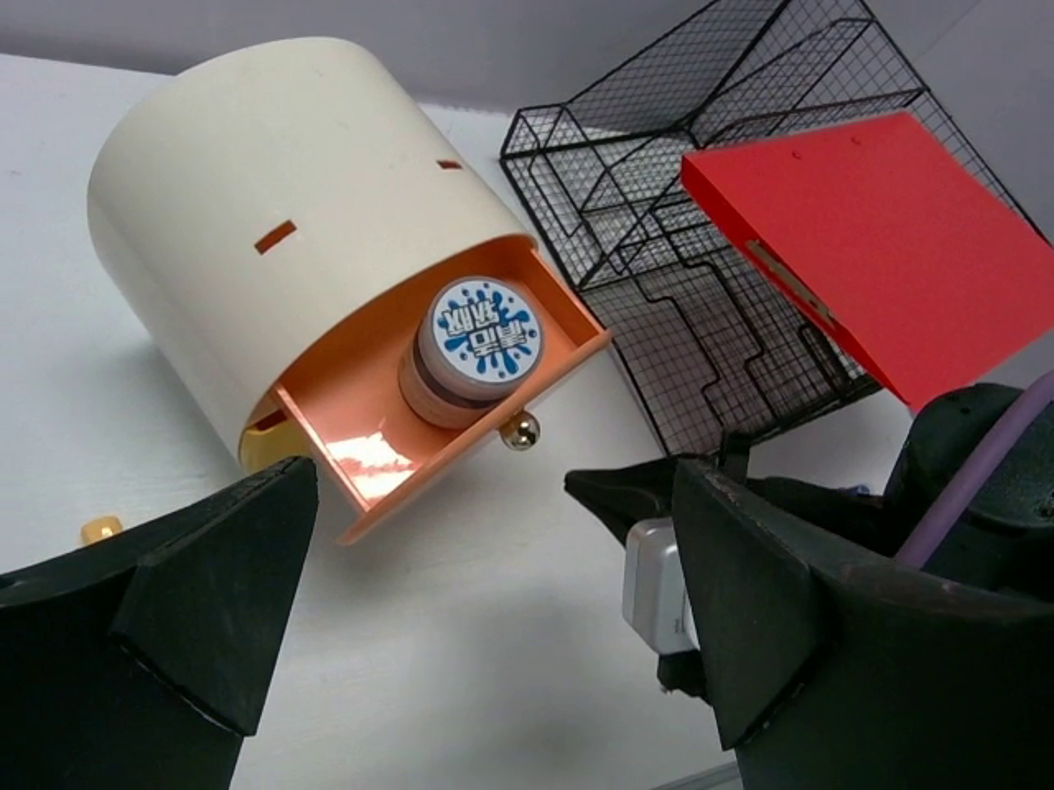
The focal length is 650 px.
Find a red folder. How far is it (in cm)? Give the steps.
Position in the image: (858, 214)
Endpoints: (778, 139), (1009, 355)
Apparent size = sqrt((1009 - 778)**2 + (355 - 139)**2) = 316 px
True size ~ 24.0 cm
Depth = focal length * true size / apparent size = 650 * 24.0 / 316 = 49.4 cm
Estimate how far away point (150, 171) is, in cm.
33.6
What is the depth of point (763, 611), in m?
0.094
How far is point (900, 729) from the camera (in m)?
0.063
